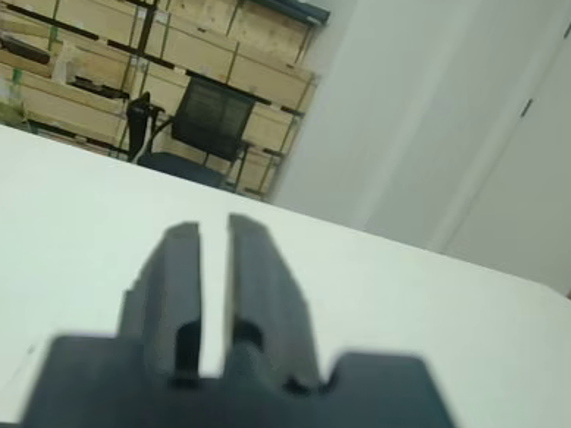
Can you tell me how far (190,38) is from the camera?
293.7cm

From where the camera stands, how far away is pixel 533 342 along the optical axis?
54.8 cm

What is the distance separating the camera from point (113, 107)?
2.815 metres

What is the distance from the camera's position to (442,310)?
1.753ft

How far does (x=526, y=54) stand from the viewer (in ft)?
9.193

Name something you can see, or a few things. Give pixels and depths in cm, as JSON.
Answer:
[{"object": "chair", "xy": [206, 125], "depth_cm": 260.8}]

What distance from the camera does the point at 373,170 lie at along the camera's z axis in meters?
2.868

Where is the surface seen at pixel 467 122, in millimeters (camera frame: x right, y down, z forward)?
(1043, -522, 2815)

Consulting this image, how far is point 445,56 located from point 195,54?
1.516 metres

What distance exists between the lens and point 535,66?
109.10 inches

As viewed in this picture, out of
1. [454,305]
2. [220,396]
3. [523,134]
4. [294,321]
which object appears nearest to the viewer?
[220,396]

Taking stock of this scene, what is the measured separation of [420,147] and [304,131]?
715 millimetres

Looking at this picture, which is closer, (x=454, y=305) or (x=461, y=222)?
(x=454, y=305)

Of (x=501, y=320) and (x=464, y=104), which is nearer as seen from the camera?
(x=501, y=320)

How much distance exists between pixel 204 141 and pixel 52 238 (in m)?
2.362

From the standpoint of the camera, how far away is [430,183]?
2.838 m

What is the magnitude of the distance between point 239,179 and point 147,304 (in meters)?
2.994

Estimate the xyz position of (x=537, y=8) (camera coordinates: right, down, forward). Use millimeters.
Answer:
(1374, -1126, 2767)
